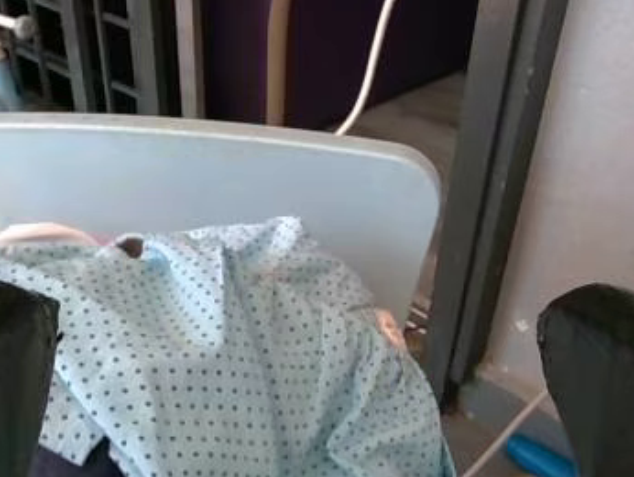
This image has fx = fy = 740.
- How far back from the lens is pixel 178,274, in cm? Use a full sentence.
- The range from the camera to pixel 178,274 is 34.6 cm.
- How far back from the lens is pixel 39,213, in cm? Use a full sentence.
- The range from the camera to pixel 39,213 is 56.7 cm.
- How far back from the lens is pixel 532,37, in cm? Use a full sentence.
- The range from the camera to pixel 532,37 is 87.5 cm.
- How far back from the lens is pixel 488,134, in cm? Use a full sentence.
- The range from the camera to pixel 488,134 is 93.8 cm.
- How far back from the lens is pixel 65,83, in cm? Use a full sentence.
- The range from the camera to pixel 65,83 is 154.6 cm.
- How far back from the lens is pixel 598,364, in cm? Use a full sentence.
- The range from the camera to pixel 598,364 is 9.3 cm.
